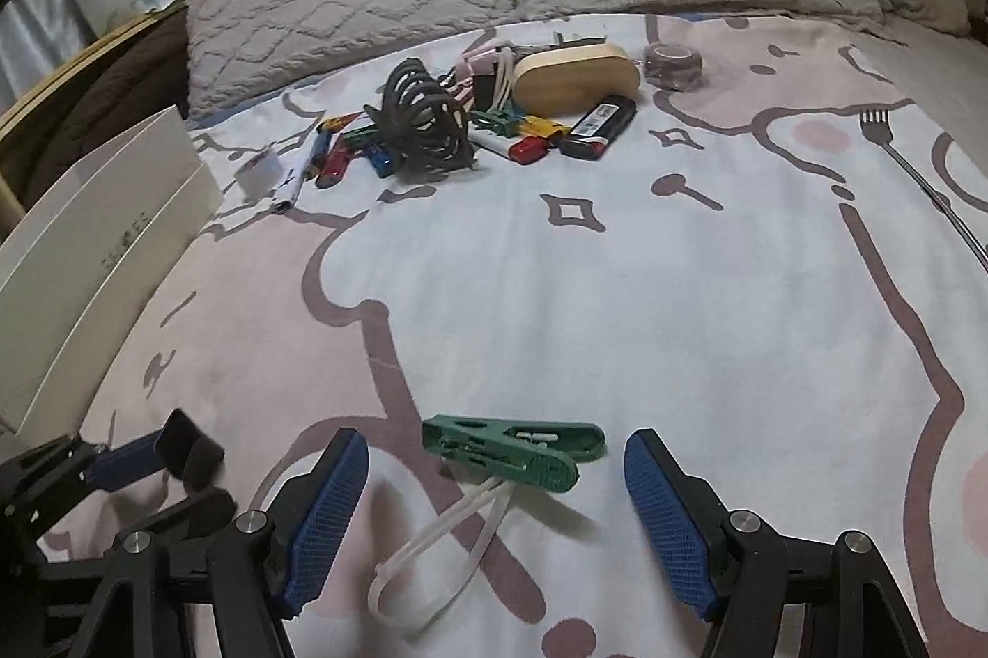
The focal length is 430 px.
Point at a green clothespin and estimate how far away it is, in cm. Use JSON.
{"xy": [527, 452], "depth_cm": 10.4}
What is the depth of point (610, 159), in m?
0.22
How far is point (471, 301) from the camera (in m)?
0.17
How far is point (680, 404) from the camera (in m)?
0.12
